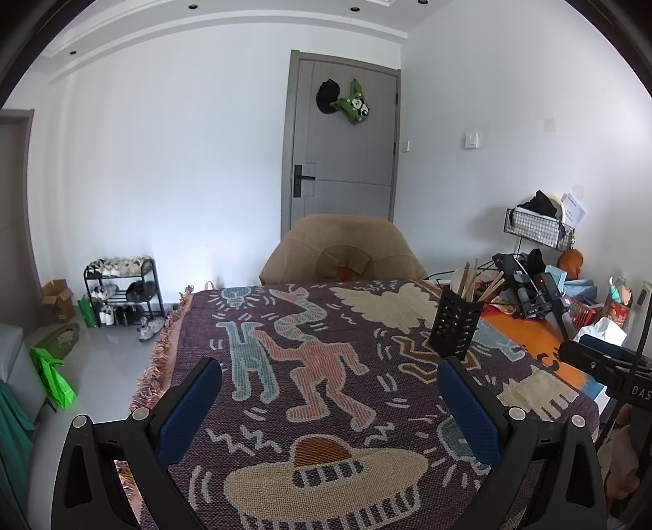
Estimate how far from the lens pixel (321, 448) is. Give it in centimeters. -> That's 24.4 centimeters.
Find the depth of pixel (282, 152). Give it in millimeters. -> I'd estimate 1683 millimeters.
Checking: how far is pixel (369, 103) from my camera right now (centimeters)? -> Looks like 168.2 centimeters.
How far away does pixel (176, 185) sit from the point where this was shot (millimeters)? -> That's 1564 millimeters.
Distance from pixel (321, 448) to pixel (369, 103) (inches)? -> Straight line: 81.6 inches.
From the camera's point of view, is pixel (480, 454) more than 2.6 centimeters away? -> Yep.
